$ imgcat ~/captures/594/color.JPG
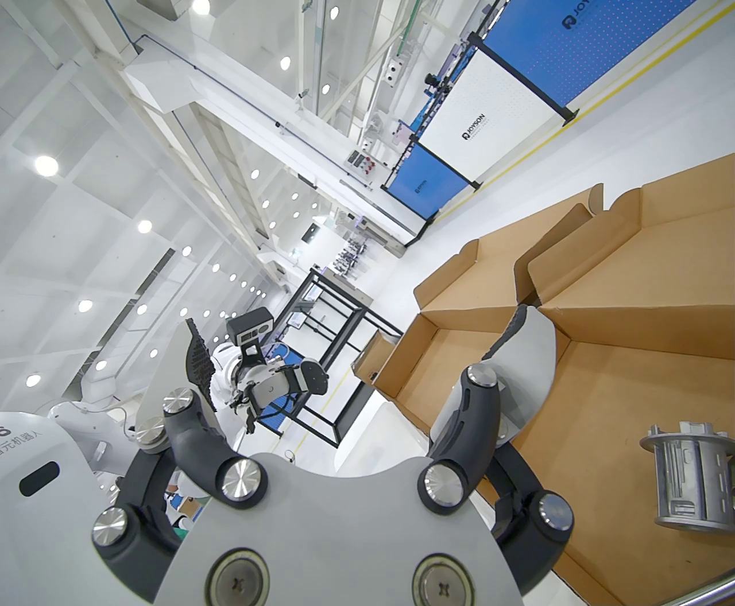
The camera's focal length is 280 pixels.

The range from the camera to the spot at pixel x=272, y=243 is 5.10 m.
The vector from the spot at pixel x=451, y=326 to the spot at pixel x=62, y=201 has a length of 3.54 m.
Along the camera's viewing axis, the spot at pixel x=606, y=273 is 0.29 m out.
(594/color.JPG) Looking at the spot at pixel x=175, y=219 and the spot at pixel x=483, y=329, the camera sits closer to the spot at pixel x=483, y=329.
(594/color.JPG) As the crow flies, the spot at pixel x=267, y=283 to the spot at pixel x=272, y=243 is 0.87 m.
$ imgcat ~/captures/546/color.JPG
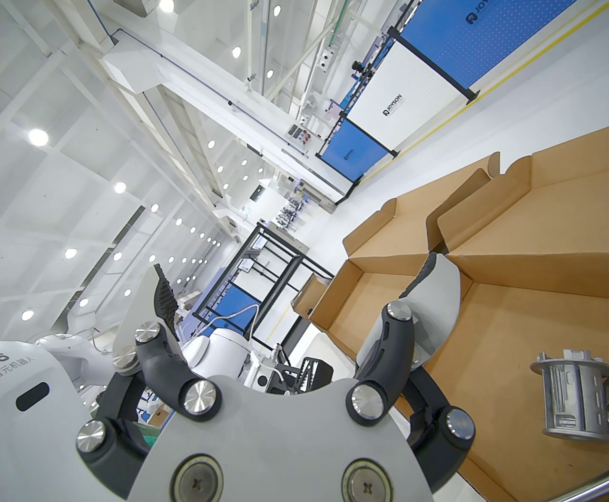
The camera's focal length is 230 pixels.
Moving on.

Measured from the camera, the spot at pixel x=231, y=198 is 5.18 m away.
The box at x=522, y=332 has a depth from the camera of 0.24 m.
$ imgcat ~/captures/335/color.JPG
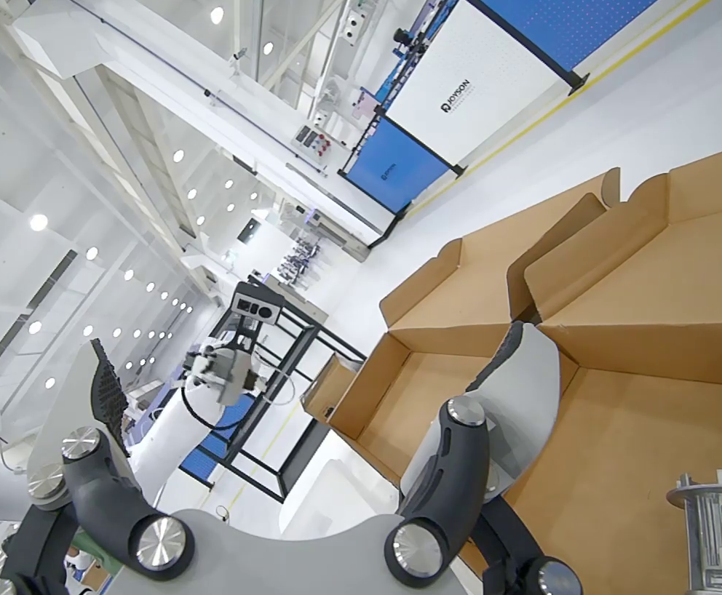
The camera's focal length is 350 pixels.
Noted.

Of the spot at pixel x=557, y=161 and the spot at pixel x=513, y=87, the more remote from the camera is the spot at pixel x=513, y=87.
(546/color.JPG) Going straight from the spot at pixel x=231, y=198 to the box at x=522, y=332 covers 5.33 m.
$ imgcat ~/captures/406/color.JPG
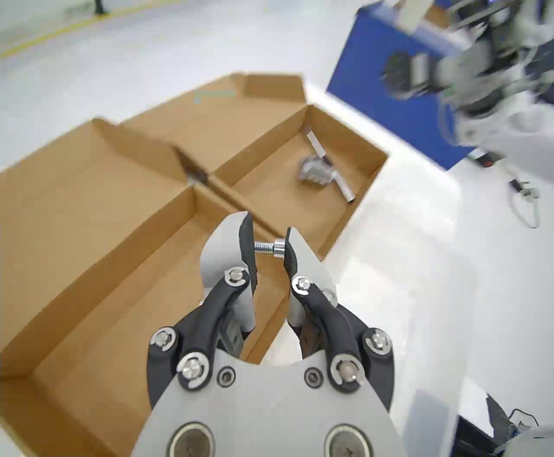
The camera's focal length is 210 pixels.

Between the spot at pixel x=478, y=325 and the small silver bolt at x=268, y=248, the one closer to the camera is the small silver bolt at x=268, y=248.
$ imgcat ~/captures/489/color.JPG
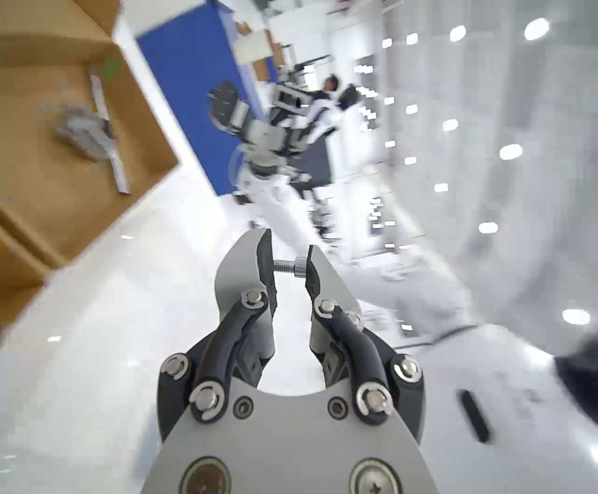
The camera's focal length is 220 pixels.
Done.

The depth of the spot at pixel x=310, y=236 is 0.57 m.
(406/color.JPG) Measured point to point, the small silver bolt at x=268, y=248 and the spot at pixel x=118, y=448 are 0.28 m apart.
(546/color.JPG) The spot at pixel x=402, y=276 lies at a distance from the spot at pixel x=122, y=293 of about 5.70 m.
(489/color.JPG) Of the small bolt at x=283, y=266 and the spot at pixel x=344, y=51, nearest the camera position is the small bolt at x=283, y=266.
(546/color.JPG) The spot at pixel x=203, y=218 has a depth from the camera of 5.44 m.
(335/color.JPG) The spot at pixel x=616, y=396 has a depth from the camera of 0.33 m.
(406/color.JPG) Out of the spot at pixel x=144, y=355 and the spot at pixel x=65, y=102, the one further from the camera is the spot at pixel x=65, y=102.
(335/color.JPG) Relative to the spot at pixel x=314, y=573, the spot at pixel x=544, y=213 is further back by 0.50 m.
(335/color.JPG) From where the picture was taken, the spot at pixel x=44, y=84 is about 2.32 m away.
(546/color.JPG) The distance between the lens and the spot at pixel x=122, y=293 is 4.70 m.
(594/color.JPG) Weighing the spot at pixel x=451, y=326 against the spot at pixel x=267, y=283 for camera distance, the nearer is the spot at pixel x=451, y=326.
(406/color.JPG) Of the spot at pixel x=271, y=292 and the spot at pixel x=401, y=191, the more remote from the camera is the spot at pixel x=401, y=191.
